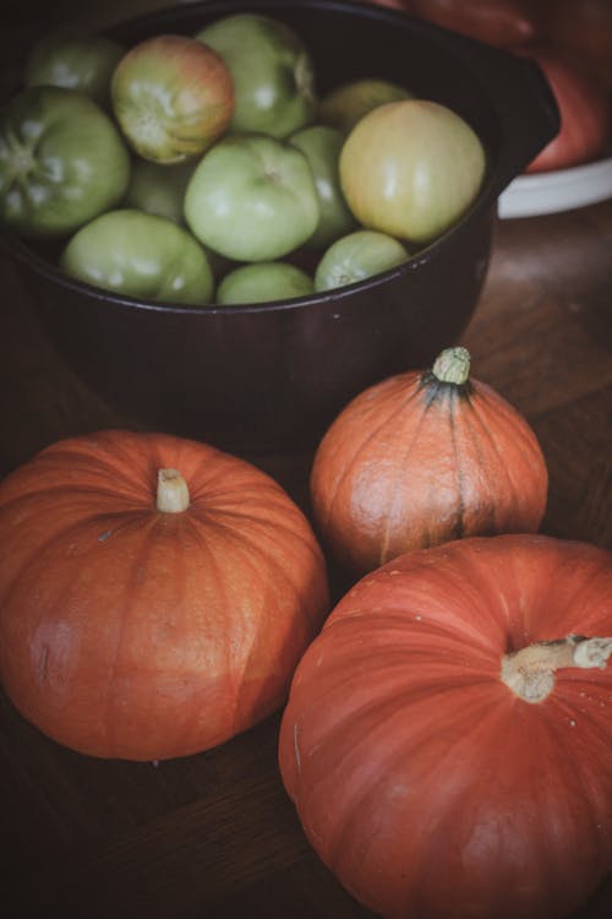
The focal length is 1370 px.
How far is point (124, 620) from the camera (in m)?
0.669
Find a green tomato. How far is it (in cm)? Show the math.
Position in the image: (140, 259)
Edges: (70, 242), (212, 276)
Size in pixels = sqrt((212 - 70)^2 + (276 - 242)^2) = 146 px
Physical size: about 8.4 cm
Distance from the camera = focal length * physical size / size in pixels = 1370 * 8.4 / 146 = 78.8 cm
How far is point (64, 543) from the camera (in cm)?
69.0
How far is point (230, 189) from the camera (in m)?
0.793
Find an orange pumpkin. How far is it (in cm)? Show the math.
Position in the image: (426, 466)
Edges: (313, 502), (534, 434)
Size in pixels = sqrt((534 - 313)^2 + (502 - 434)^2) = 231 px
Physical size: about 12.3 cm
Distance from the camera = focal length * physical size / size in pixels = 1370 * 12.3 / 231 = 72.9 cm
